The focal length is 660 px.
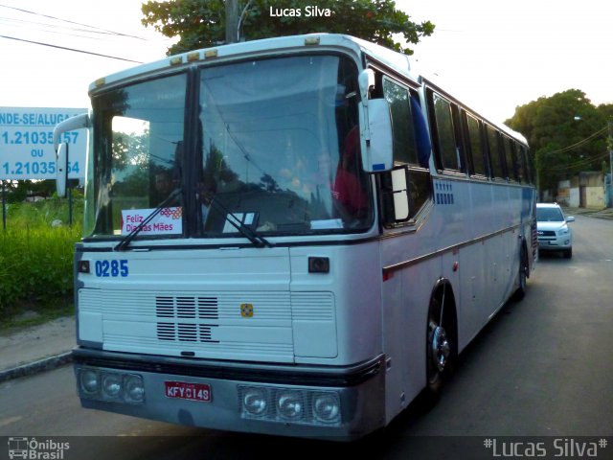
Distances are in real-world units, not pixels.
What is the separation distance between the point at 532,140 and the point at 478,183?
241ft

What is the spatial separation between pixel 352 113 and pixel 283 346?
1.59 m

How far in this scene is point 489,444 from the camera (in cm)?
520

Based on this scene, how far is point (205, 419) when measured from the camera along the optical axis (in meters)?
4.44

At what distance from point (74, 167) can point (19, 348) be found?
6.45 metres

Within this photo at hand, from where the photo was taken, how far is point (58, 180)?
5508 millimetres

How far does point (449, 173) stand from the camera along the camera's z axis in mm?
6676

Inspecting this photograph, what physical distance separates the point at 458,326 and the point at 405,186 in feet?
8.32

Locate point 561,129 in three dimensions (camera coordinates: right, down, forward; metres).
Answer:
(28.41, -11.14, 73.31)

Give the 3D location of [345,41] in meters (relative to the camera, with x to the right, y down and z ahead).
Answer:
(0.26, -1.25, 4.38)

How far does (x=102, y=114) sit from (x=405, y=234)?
256 cm

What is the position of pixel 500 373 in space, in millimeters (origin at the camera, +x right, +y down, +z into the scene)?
(2159, 1594, 7332)

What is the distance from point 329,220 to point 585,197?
72.9 m

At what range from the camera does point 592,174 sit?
68.2m

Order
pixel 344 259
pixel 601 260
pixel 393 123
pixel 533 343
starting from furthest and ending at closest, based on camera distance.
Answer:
1. pixel 601 260
2. pixel 533 343
3. pixel 393 123
4. pixel 344 259

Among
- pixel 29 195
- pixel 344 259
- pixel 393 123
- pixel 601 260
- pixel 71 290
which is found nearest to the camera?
pixel 344 259

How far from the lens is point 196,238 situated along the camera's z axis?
457 cm

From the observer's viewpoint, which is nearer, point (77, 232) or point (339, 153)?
point (339, 153)

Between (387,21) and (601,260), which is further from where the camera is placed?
(601,260)

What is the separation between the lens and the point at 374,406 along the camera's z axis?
169 inches

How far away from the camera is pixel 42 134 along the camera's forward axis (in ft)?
45.2

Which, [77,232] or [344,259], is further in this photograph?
[77,232]

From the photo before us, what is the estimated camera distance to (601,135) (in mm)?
72750
